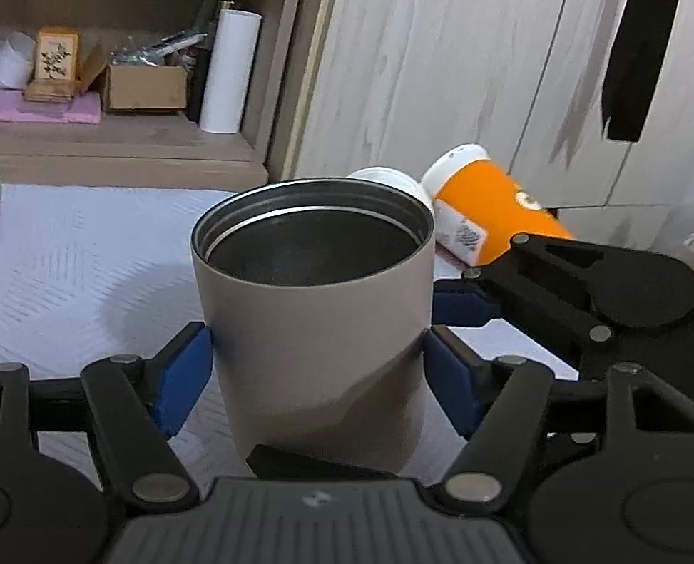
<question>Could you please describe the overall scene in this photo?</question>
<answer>A black gripper with blue pads is around a taupe cup with a metallic interior, above a pale, textured cloth. Behind it are an orange and white container lying on its side and another white, rounded object. A wooden shelf with assorted items stands at the back left, beside pale wood-grain panels.</answer>
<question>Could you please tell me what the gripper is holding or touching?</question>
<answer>A taupe cup.</answer>
<question>Between the grey tablecloth at <78, 254> and the orange paper cup at <492, 212>, which is nearer the lens?</question>
<answer>the grey tablecloth</answer>
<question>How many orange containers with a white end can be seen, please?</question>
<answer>There is one orange container with a white end.</answer>
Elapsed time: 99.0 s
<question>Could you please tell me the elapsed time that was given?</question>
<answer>The elapsed time given is 99.0 s.</answer>
<question>Please identify which of the spot at pixel <476, 37> and the spot at pixel <640, 190> is nearest the camera.</question>
<answer>the spot at pixel <476, 37></answer>
<question>Which of the two, the spot at pixel <80, 452> or the taupe metal cup at <317, 332>, is further from the camera?</question>
<answer>the spot at pixel <80, 452></answer>
